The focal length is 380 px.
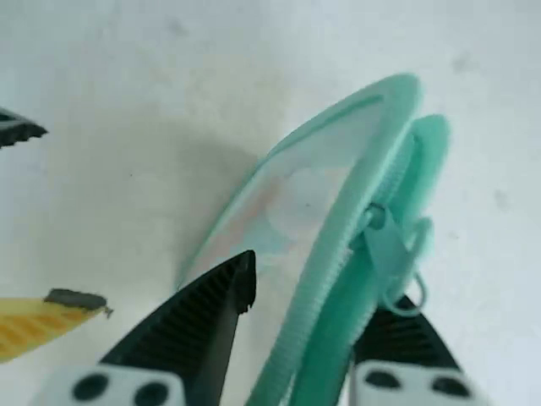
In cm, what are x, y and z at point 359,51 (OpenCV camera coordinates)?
(6.1, -11.3, 28.5)

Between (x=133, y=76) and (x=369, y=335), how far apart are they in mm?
239

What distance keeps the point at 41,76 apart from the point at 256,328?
0.742 feet

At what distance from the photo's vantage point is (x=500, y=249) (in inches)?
12.21

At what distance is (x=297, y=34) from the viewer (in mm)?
277

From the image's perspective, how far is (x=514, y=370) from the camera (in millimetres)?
315

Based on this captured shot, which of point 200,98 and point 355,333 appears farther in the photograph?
point 200,98

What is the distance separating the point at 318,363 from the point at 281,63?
0.230 metres

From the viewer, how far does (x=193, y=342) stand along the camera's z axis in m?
0.091

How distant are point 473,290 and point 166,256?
242 mm

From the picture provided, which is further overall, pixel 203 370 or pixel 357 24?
pixel 357 24

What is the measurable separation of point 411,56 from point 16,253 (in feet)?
1.029

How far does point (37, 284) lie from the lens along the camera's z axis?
257 millimetres

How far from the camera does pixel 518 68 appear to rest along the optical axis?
0.305 meters

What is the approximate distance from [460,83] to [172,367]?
0.301 metres

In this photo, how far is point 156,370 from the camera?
80mm

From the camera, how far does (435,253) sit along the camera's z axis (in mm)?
301

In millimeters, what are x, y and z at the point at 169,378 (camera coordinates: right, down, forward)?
(-21, 34, 75)

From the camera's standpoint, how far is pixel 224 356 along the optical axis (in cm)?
10.7

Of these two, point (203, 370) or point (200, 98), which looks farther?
point (200, 98)

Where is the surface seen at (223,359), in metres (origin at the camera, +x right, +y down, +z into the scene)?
(-0.015, 0.043, 0.106)
